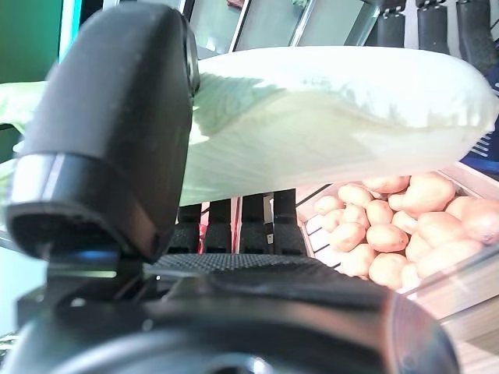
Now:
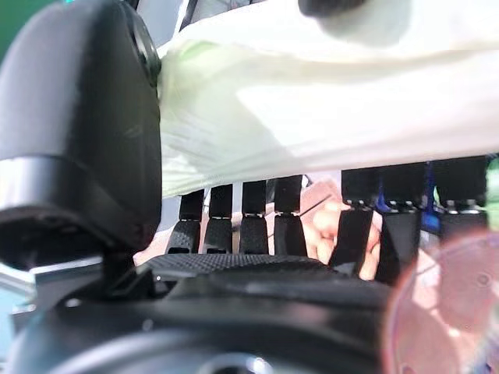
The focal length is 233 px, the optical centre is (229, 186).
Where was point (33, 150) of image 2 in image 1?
moved
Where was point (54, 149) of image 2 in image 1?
moved
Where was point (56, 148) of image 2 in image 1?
moved
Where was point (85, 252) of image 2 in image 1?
on the gripper
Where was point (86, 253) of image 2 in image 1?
on the gripper
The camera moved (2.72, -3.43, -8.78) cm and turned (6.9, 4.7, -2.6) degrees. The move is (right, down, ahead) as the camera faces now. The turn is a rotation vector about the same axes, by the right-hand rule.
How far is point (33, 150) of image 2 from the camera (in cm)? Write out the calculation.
In image 1: it moved, so can't triangulate
Estimated depth ≈ 4.3 cm
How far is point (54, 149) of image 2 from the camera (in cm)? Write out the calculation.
In image 1: it moved, so can't triangulate
Estimated depth ≈ 4.3 cm
